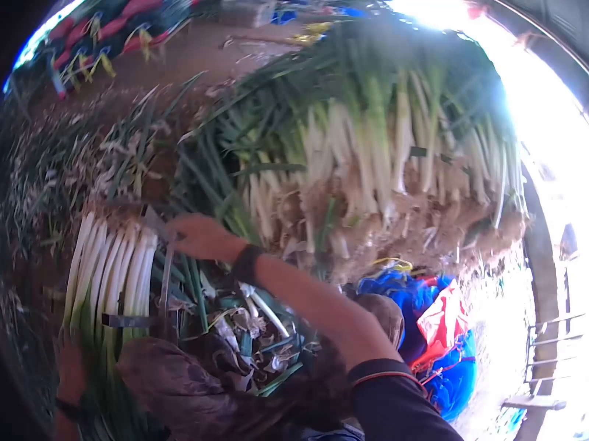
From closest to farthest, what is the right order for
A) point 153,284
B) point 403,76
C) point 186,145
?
point 403,76
point 153,284
point 186,145

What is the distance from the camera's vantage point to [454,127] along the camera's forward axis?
548 mm

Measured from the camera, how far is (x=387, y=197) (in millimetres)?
562

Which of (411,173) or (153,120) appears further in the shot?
(153,120)

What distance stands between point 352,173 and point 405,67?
427 millimetres

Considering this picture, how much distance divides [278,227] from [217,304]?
14.36 inches

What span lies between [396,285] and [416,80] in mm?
774

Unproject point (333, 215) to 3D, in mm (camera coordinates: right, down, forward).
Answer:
(107, -15, 614)

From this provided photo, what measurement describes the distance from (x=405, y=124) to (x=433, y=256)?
1.598ft

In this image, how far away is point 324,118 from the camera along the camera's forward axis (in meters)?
0.689

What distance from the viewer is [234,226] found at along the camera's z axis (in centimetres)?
76.3

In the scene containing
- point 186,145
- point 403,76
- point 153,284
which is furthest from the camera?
point 186,145

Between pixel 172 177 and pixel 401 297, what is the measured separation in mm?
1086

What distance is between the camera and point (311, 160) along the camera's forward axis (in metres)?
0.692

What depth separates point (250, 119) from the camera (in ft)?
2.693

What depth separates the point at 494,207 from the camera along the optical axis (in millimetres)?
509

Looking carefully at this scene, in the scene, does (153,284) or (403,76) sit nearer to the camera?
(403,76)

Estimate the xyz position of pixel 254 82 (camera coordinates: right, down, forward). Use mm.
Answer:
(-200, -630, 885)

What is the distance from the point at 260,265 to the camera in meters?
0.345

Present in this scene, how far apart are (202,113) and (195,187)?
487mm

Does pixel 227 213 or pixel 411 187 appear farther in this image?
pixel 227 213

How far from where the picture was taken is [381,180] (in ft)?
1.896

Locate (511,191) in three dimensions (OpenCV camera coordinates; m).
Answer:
(0.738, -0.109, 0.501)
